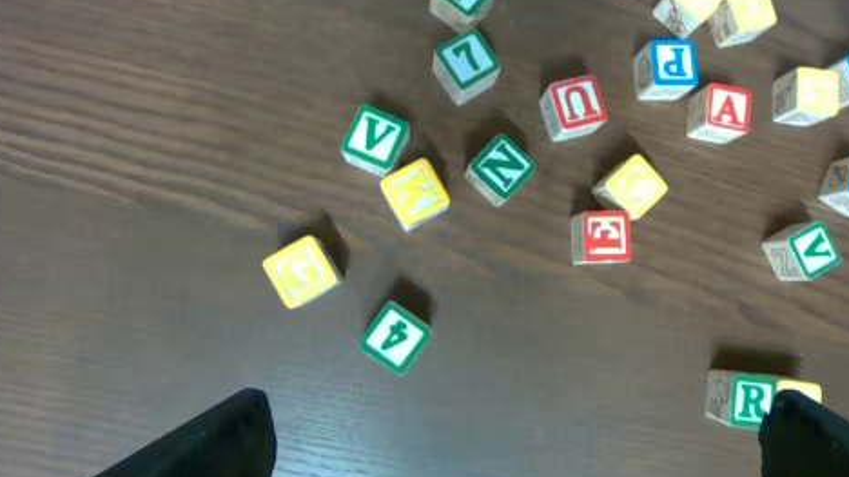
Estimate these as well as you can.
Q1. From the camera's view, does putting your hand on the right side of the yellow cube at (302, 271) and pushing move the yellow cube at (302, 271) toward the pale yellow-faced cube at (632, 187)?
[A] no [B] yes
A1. A

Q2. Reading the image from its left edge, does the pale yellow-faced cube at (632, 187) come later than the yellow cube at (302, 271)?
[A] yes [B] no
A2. A

